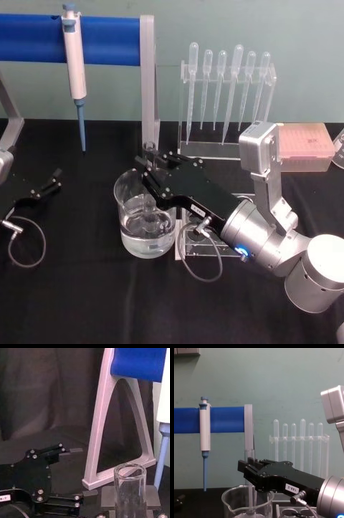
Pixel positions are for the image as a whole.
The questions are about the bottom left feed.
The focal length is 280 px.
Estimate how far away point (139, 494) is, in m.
0.142
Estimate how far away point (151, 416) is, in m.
0.949
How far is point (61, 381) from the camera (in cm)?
81.5
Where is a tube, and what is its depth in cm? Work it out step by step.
Position in the image: (129, 485)
Opposite edges: (115, 511), (147, 509)
Size in pixels = sqrt((147 - 115)^2 + (511 - 509)^2) = 32 px
True size ≈ 1.6 cm
Distance from the camera = focal length * true size / size in pixels = 280 * 1.6 / 32 = 14.0 cm
